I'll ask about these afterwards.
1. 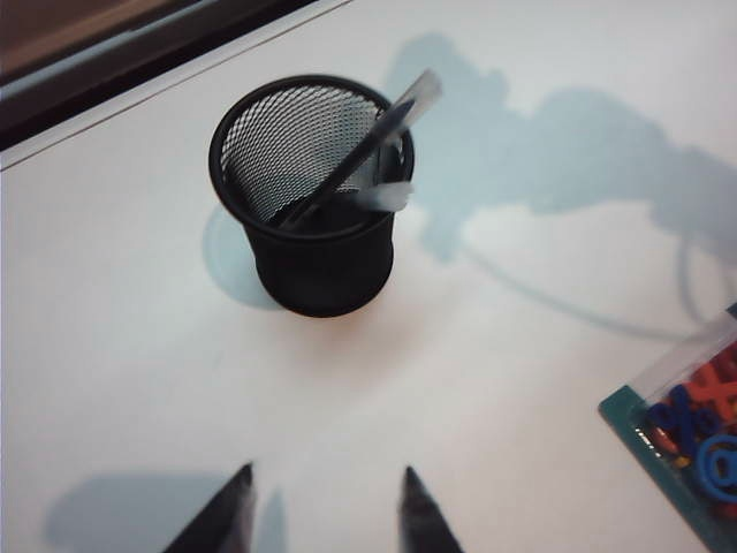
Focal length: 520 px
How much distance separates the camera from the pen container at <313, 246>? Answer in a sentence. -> The depth of the pen container at <313, 246> is 22.3cm.
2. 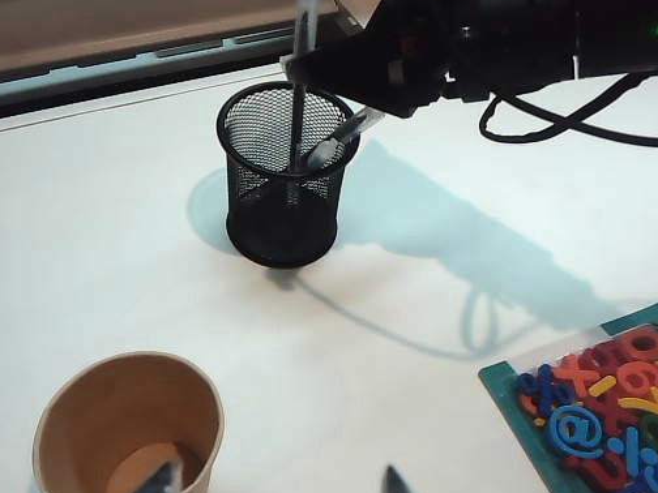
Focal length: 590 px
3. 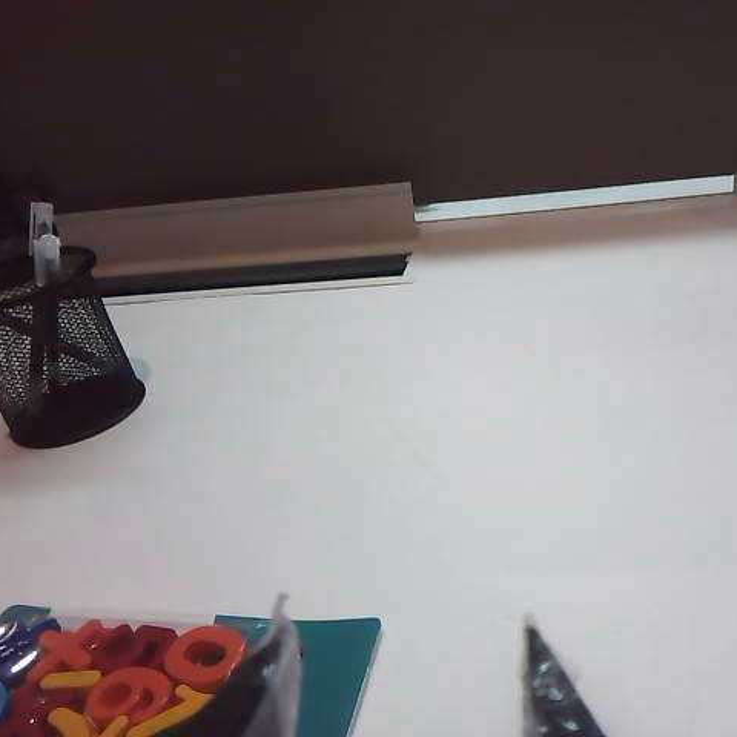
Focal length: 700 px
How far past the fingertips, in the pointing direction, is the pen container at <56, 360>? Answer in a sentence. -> Ignoring sideways offset, the pen container at <56, 360> is ahead of the fingertips along the gripper's axis by 29.2cm.
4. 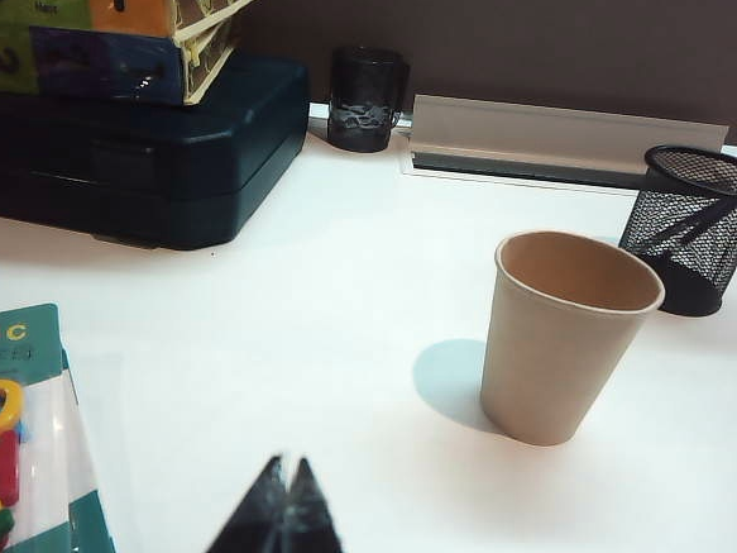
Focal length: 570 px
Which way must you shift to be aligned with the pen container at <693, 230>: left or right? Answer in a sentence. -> Aligning the TCP with the pen container at <693, 230> requires a shift to the right.
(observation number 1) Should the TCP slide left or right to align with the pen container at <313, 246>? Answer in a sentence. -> The pen container at <313, 246> lies to the gripper's left.
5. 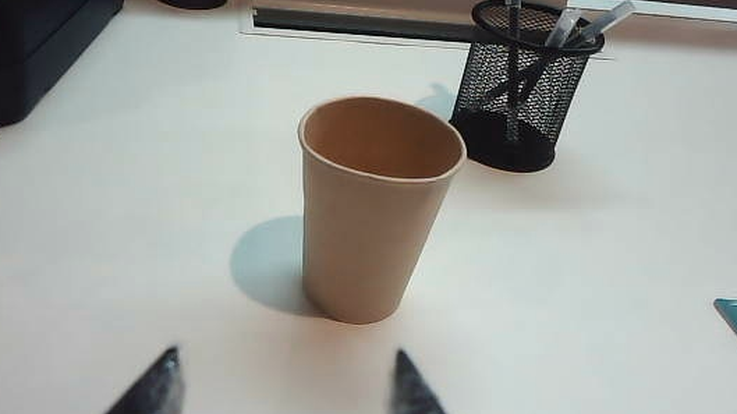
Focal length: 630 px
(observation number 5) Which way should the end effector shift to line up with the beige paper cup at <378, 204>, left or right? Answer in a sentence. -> In the photo, the beige paper cup at <378, 204> is found to the right of the gripper.
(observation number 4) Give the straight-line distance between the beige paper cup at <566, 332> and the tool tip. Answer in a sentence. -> Measured from the fingertips, the beige paper cup at <566, 332> is 19.2cm away.
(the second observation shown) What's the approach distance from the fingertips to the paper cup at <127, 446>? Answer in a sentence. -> The forward offset of the paper cup at <127, 446> from the gripper's fingertips along the gripper's pointing direction is 16.4cm.
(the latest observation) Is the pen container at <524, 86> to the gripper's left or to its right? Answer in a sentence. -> To line up with the pen container at <524, 86>, the gripper must shift right.
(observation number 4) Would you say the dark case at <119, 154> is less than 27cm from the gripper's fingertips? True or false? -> false
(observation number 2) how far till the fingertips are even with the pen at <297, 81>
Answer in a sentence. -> Moving straight along its axis, the tool tip reaches the level of the pen at <297, 81> after 28.7cm.
